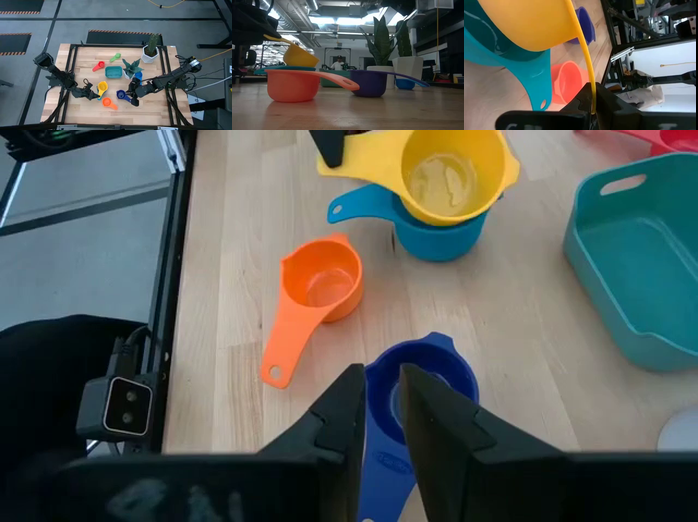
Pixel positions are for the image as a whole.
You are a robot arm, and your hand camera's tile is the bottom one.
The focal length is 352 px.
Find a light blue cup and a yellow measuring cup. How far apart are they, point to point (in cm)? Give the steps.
Light blue cup: pixel (437, 234), depth ≈ 27.8 cm
Yellow measuring cup: pixel (453, 173), depth ≈ 25.9 cm
Gap in the image plane ≈ 4.1 cm
Depth gap = 27.8 − 25.9 = 1.9 cm
Distance = √(gap in the image plane² + depth gap²) = √(4.1² + 1.9²) = 4.5 cm
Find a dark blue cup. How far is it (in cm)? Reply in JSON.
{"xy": [463, 376], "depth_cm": 23.4}
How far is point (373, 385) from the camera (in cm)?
24.6
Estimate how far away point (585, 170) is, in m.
0.334
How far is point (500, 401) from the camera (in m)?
0.258
